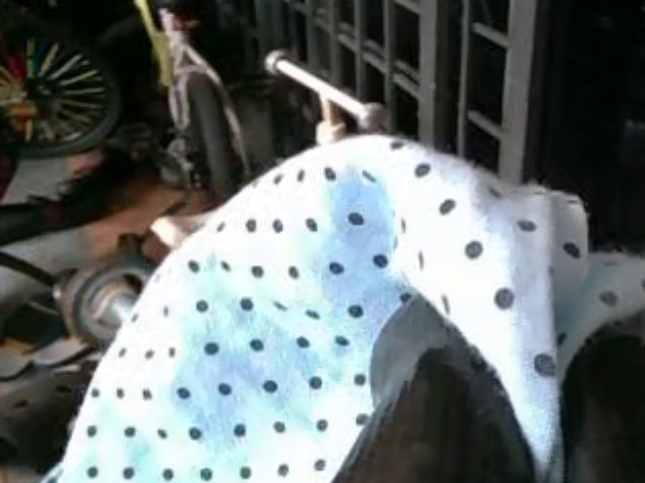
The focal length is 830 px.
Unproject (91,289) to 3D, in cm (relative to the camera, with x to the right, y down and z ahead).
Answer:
(-36.8, 7.9, 140.2)

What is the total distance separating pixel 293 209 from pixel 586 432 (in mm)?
56

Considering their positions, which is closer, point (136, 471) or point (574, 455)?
point (574, 455)

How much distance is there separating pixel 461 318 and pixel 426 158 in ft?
0.088

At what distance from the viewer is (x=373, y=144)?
100 millimetres

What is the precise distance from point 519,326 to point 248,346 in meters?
0.059

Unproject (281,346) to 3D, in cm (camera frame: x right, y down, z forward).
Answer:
(-0.6, 1.5, 11.8)

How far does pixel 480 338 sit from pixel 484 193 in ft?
0.061

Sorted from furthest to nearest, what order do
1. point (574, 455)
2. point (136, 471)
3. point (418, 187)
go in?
point (136, 471), point (418, 187), point (574, 455)

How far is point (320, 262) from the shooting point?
10.9 cm

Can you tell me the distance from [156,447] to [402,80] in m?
1.251

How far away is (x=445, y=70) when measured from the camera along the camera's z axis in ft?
4.035

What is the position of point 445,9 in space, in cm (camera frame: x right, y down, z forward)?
(17.7, -33.4, 118.7)

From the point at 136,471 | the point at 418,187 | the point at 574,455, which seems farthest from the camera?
the point at 136,471

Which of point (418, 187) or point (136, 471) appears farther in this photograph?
point (136, 471)

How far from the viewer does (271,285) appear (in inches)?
4.54

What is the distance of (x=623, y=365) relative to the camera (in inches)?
2.60

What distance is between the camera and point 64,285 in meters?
1.480

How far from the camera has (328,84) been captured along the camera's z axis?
1.299 metres

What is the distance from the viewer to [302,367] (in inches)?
4.60

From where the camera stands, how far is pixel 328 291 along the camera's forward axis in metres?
0.110

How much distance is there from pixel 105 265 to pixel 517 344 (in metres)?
1.389
